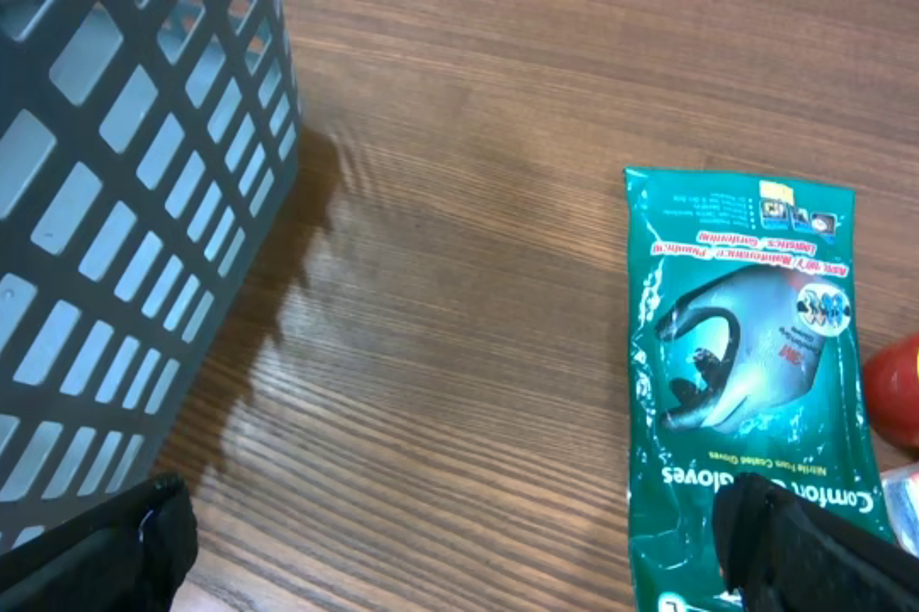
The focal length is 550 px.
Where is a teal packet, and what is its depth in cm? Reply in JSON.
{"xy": [742, 342], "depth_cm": 30.2}
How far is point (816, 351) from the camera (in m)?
0.30
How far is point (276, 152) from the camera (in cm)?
28.9
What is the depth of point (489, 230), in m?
0.34
